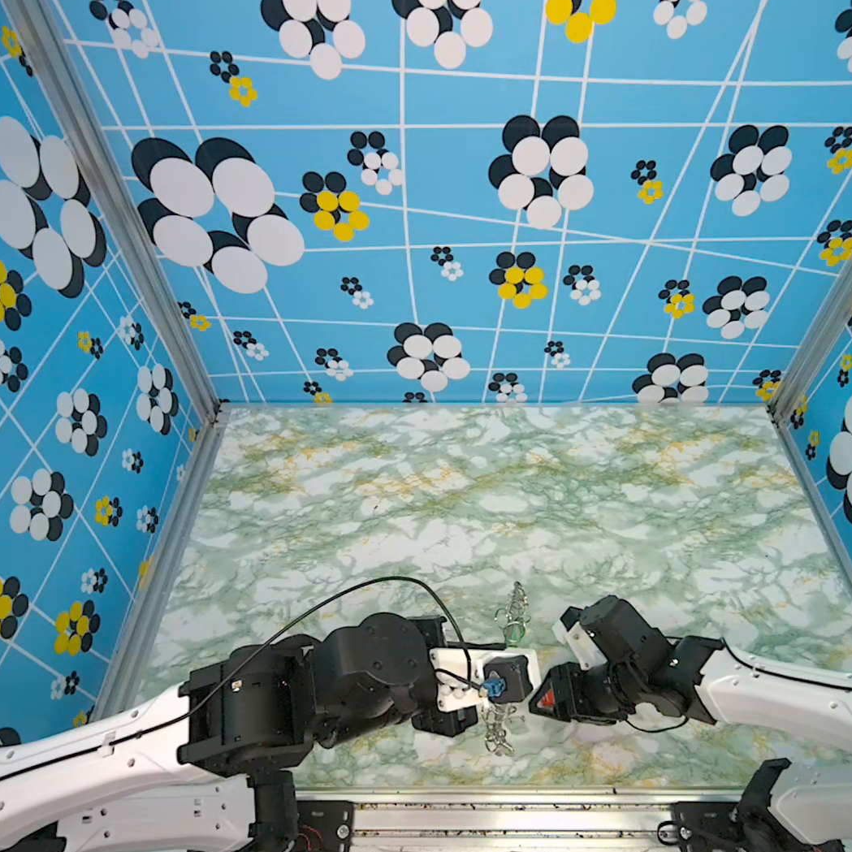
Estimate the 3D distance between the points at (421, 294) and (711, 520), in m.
0.651
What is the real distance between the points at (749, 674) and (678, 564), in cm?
43.4
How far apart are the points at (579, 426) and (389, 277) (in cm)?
46.5
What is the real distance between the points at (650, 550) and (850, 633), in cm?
31.4
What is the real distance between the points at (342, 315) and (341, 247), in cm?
13.8
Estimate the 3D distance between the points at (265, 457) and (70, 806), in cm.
76.5
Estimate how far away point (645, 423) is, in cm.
119.9
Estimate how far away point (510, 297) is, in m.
1.082
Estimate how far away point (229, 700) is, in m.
0.434
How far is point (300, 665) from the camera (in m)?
0.467
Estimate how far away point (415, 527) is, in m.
1.047
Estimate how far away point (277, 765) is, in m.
0.440
